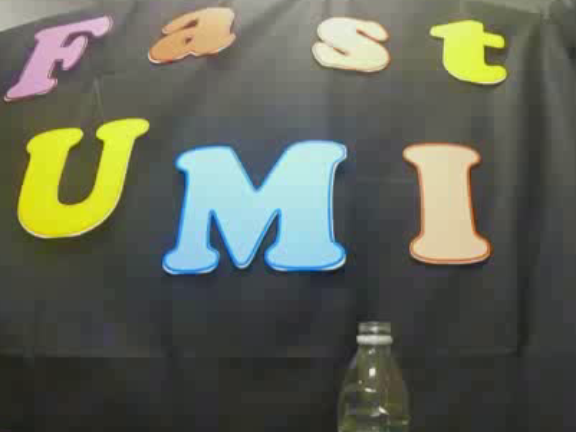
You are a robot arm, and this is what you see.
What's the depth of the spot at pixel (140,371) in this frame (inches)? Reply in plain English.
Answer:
The camera sees the spot at pixel (140,371) at a depth of 33.7 in.
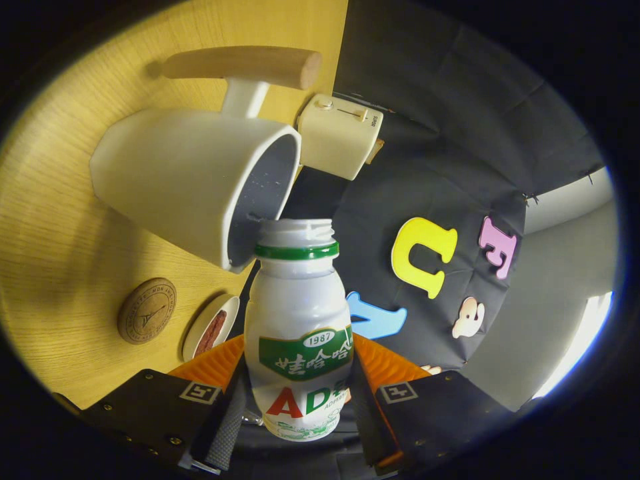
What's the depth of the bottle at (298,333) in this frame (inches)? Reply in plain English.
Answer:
The camera sees the bottle at (298,333) at a depth of 3.3 in.
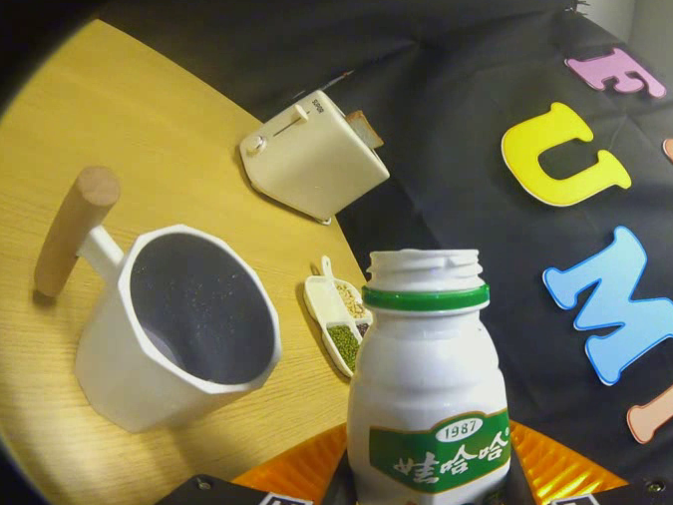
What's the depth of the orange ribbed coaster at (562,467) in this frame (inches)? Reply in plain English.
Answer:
The camera sees the orange ribbed coaster at (562,467) at a depth of 2.5 in.
